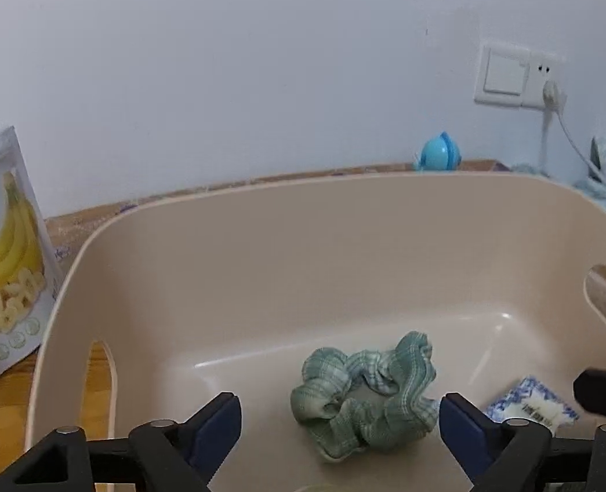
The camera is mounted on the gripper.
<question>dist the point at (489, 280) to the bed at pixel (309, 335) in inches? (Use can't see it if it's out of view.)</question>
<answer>can't see it</answer>
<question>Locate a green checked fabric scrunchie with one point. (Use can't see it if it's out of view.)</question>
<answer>(366, 398)</answer>
